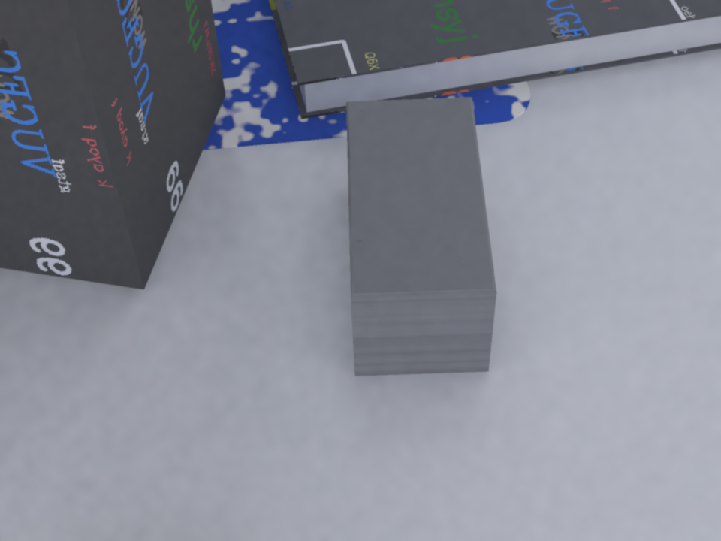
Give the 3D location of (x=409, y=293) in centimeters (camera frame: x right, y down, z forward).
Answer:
(1.1, 0.5, 25.6)

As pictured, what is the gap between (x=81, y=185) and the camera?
0.270 metres

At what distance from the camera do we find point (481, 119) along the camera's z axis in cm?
33.5

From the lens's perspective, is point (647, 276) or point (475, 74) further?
point (475, 74)

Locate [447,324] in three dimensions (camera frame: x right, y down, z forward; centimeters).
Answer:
(2.0, 1.2, 26.4)

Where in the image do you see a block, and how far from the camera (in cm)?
(418, 239), 26.5 cm

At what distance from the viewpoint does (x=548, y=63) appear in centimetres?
34.4

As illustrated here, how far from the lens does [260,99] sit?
0.343m

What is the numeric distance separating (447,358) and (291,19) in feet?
0.411

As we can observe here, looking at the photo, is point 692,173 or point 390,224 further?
point 692,173

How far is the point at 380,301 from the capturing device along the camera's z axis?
0.257 m

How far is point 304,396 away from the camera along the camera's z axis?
0.276 m

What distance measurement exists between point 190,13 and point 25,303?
3.38 inches

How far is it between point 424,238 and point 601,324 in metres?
0.054

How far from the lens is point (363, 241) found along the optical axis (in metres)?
0.265

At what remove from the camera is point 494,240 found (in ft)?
1.005

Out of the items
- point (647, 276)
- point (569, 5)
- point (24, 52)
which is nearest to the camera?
point (24, 52)
